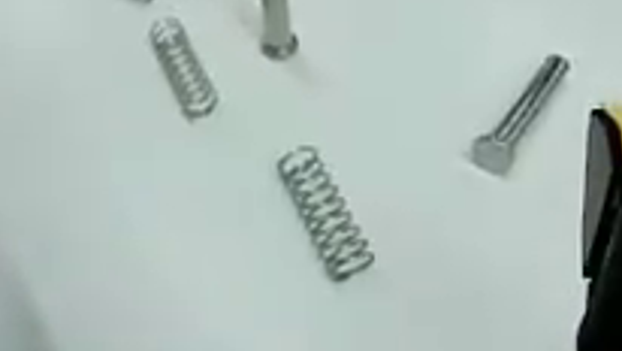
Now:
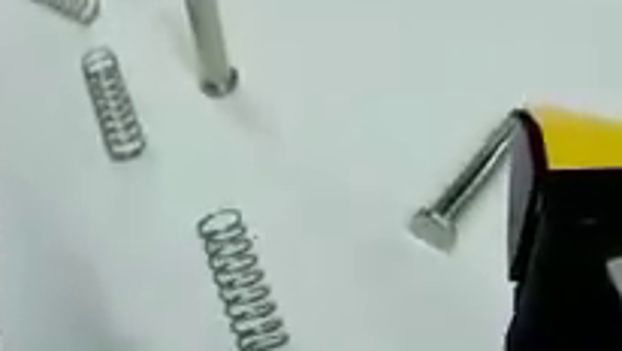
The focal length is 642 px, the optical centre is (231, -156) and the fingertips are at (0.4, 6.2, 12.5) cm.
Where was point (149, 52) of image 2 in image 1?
[210, 24]
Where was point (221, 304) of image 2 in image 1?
[307, 233]
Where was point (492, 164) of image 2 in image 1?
[544, 95]
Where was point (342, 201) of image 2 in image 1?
[405, 137]
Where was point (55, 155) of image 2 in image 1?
[129, 115]
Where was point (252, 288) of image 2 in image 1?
[335, 217]
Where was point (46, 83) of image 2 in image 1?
[112, 55]
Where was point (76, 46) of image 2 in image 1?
[141, 20]
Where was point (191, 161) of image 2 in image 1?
[260, 114]
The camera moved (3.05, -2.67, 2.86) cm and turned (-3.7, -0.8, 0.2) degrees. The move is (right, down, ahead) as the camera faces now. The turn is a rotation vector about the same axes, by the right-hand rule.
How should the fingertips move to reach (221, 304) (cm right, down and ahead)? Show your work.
In image 1: (307, 233)
Lens distortion: too large to triangulate
Estimated depth ≈ 16.4 cm
Right of the camera ≈ -0.3 cm
Down from the camera ≈ 14.4 cm
Offset = (right, down, depth) − fingertips = (-0.3, 14.4, 16.4) − (0.4, 6.2, 12.5) = (-0.7, 8.2, 3.9) cm
Would closing now pinch that exact spot? no
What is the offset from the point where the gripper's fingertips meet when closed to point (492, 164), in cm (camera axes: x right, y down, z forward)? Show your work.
In image 1: (544, 95)
Lens distortion: too large to triangulate
Estimated depth ≈ 19.2 cm
Right of the camera ≈ 9.2 cm
Down from the camera ≈ 11.2 cm
Offset = (right, down, depth) − fingertips = (9.2, 11.2, 19.2) − (0.4, 6.2, 12.5) = (8.8, 5.0, 6.7) cm
Would closing now pinch that exact spot? no
